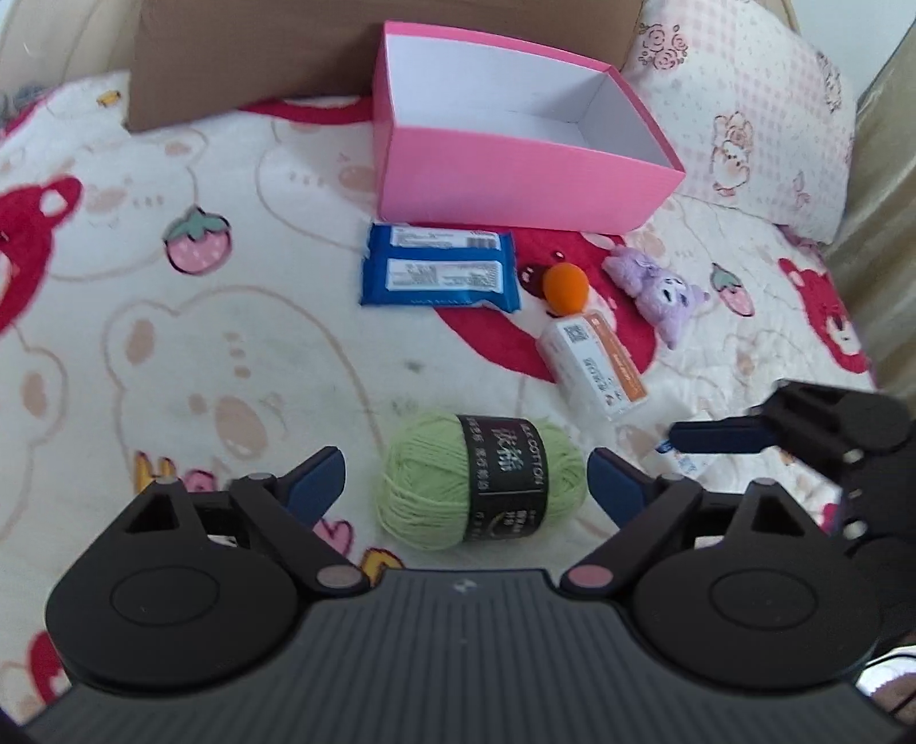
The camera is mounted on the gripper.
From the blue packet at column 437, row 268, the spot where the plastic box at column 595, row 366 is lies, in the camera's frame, 11.7 centimetres to the right, 7.5 centimetres down and 2.0 centimetres back.
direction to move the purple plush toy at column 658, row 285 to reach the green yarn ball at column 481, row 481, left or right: left
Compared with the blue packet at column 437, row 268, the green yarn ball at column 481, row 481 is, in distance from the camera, closer.
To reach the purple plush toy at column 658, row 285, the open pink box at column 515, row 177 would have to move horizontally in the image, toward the right.
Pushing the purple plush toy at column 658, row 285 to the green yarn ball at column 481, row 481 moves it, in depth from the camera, closer
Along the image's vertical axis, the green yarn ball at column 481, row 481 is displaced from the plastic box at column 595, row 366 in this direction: down.
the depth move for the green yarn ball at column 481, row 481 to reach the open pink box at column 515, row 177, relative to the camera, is farther
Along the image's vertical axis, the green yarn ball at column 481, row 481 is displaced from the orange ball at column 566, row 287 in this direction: down.
